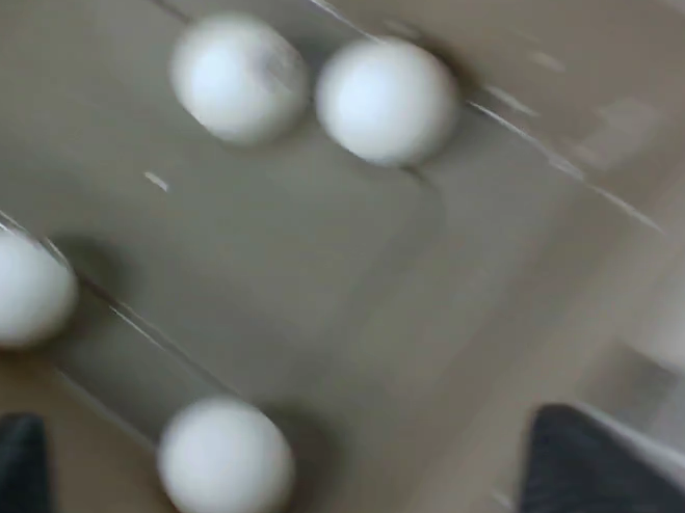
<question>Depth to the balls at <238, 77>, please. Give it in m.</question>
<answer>0.305 m</answer>
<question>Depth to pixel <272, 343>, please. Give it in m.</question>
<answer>0.324 m</answer>
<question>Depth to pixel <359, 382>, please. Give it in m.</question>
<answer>0.320 m</answer>
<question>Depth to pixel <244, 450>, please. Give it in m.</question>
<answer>0.291 m</answer>
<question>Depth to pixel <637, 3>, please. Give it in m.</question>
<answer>0.241 m</answer>
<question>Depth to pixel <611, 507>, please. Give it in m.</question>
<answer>0.095 m</answer>
